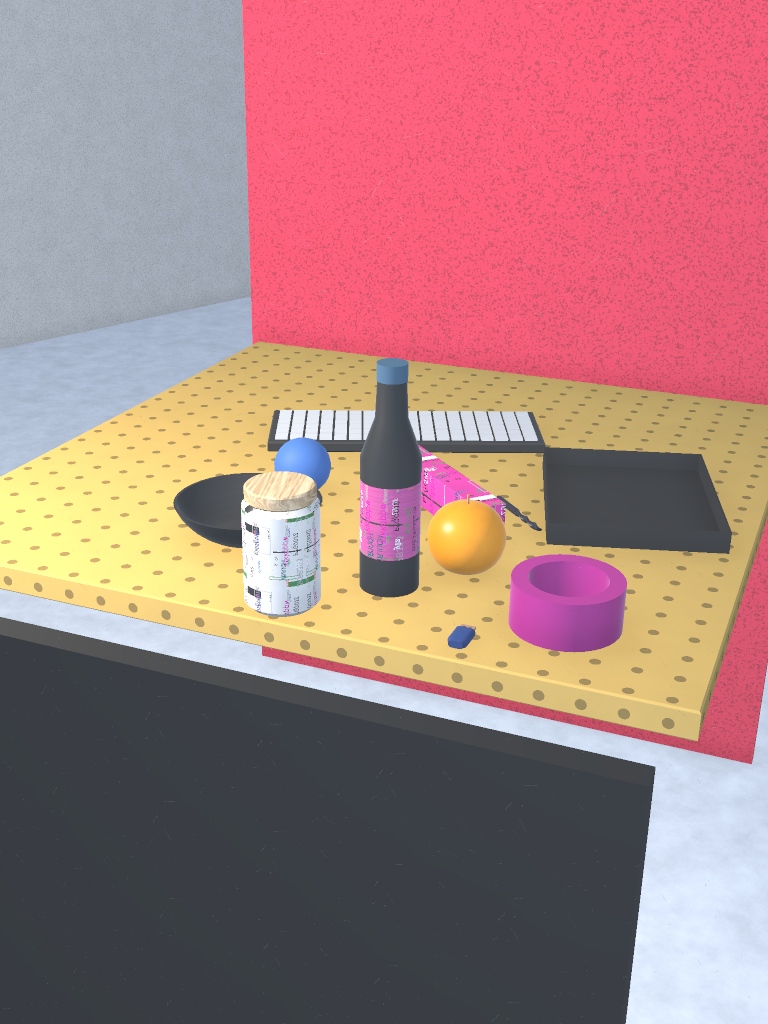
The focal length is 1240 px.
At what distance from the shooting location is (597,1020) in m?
0.73

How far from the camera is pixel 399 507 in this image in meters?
1.19

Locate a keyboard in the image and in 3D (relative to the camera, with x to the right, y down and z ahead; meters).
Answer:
(425, 425), at (0.055, -0.115, 1.649)

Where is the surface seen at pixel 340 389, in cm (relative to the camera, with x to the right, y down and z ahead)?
(-6.5, -18.2, 184.5)

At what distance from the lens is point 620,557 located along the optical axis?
1316 mm

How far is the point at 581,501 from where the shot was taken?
1449mm

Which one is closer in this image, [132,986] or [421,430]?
[132,986]

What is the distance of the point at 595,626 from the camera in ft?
3.68

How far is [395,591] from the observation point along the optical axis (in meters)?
1.22

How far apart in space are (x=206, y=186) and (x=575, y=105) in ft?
10.22

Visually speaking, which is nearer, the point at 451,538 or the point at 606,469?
the point at 451,538

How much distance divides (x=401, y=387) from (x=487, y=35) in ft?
2.73

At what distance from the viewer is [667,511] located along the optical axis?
1.43m

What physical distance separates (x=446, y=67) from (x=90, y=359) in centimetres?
255.3

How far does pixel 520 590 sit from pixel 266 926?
43.1 centimetres

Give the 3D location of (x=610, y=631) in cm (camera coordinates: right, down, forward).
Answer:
(20.7, 10.9, 113.5)

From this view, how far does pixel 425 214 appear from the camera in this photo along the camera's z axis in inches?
74.53
